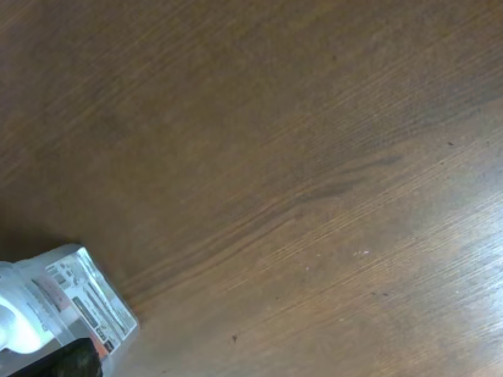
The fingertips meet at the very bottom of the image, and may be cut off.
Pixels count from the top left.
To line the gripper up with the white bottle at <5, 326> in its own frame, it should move 0.208 metres to the left and 0.120 metres down.
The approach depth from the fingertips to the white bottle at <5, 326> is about 0.152 metres.
